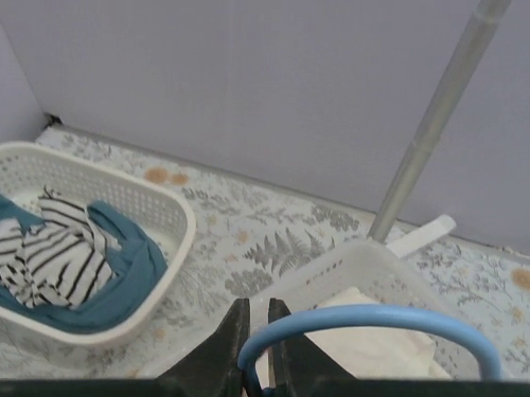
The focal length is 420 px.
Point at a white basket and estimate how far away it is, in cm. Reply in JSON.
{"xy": [15, 170], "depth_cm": 63.2}
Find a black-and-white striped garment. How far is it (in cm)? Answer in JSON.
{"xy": [53, 264], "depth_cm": 48.5}
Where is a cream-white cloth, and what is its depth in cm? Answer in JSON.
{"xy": [371, 352], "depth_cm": 49.4}
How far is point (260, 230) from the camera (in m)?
0.655
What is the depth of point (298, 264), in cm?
62.5
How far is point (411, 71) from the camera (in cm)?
51.5
